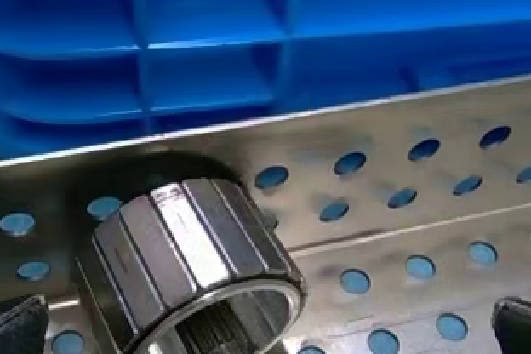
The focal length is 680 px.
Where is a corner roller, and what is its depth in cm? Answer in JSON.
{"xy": [191, 285], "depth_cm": 9.7}
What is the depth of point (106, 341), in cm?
10.3
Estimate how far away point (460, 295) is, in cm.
13.6
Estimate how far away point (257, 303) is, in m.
0.116
